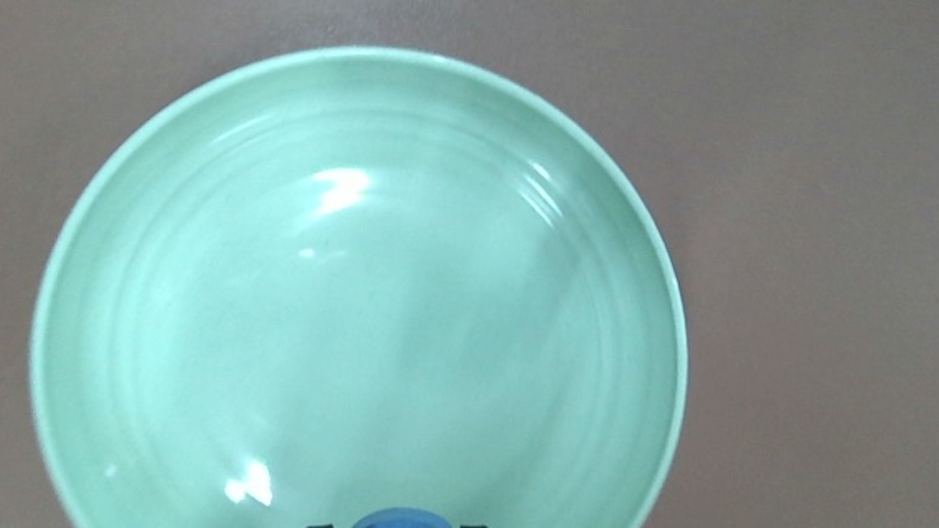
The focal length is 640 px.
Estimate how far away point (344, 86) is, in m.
0.186
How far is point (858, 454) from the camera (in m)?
0.241
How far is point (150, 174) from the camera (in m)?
0.185
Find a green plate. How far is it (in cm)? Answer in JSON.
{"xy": [154, 340], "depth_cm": 20.7}
